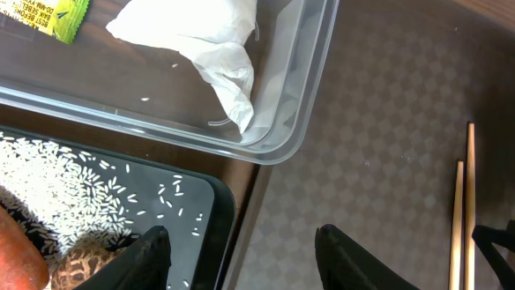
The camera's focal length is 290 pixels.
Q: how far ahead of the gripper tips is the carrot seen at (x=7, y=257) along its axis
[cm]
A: 5.5
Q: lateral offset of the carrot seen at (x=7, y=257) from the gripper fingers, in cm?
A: left: 14.7
